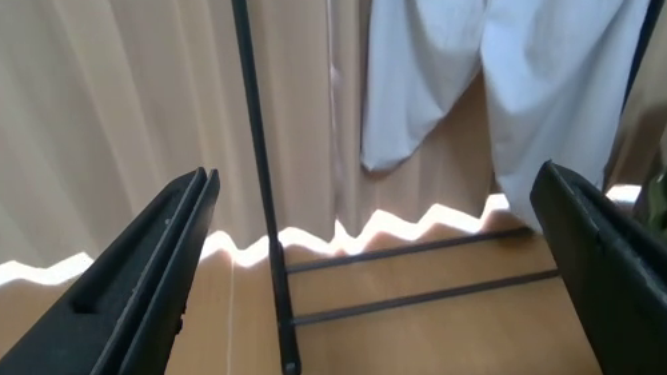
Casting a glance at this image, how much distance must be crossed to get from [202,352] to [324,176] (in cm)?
49.3

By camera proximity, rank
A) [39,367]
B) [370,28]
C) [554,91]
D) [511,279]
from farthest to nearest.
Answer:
[511,279], [370,28], [554,91], [39,367]

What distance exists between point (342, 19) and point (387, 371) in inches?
28.48

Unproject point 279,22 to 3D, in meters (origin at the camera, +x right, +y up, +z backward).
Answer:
(-0.107, 0.329, -0.881)

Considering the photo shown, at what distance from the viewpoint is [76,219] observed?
107.7cm

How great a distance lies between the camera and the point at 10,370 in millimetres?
90

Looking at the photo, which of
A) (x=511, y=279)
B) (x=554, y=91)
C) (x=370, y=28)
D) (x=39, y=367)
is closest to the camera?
(x=39, y=367)

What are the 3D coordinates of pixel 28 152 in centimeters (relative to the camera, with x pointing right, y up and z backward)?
(-65.4, 7.4, -95.1)

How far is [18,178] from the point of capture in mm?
995

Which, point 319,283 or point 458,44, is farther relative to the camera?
point 319,283

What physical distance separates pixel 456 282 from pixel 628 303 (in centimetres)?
103.4

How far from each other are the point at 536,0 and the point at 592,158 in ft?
0.950

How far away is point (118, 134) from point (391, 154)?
2.018ft

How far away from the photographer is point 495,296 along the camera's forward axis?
105.4cm

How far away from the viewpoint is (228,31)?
2.808 feet

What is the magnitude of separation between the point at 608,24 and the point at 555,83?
10.7cm

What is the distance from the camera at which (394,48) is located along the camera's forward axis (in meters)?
0.896

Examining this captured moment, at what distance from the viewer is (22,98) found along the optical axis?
875 mm

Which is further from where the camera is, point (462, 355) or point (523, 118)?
point (462, 355)

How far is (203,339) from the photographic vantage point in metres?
1.008

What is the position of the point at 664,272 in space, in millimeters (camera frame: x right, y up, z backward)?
(85, -22, -109)

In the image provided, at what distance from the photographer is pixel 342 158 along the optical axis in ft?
3.454

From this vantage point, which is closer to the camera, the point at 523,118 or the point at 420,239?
the point at 523,118
